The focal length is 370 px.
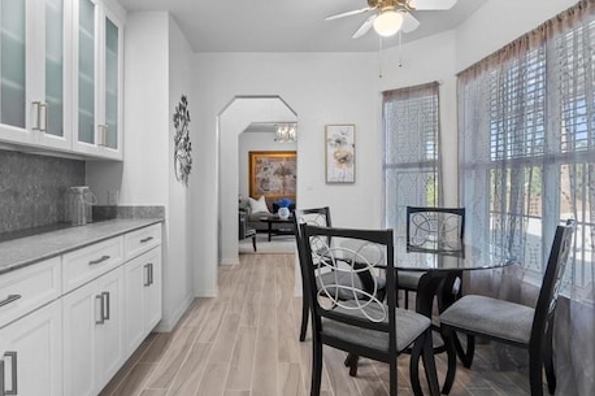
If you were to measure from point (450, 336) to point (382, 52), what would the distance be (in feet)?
9.53

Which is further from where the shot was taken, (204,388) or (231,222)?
(231,222)

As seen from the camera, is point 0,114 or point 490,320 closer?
point 0,114

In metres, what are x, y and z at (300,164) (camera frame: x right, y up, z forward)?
(0.03, 0.36, 4.01)

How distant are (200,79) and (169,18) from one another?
3.20ft

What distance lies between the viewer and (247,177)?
8.68 metres

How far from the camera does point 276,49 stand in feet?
12.8

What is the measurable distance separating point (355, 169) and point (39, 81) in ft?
9.50

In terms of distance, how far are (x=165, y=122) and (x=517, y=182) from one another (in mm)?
2554

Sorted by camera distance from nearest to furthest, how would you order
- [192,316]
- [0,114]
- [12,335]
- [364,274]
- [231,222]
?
[12,335]
[0,114]
[364,274]
[192,316]
[231,222]

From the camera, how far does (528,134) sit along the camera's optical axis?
2361 mm

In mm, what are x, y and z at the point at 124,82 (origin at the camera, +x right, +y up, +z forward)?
(-1387, 924, 2918)

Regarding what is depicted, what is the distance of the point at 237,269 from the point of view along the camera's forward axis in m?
5.19

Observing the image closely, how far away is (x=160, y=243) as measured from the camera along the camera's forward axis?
9.42ft

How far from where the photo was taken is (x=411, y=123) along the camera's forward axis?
369 cm

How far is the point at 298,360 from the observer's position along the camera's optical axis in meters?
2.52

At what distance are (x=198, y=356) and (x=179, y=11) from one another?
2.65 meters

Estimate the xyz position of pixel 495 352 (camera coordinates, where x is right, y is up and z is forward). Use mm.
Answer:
(1269, -992, 2470)

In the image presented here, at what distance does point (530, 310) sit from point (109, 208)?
289 cm

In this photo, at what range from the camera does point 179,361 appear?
2.46 metres

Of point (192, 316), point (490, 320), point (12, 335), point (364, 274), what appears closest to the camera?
point (12, 335)

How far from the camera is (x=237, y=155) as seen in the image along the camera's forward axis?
20.0 feet

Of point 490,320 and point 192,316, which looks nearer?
point 490,320
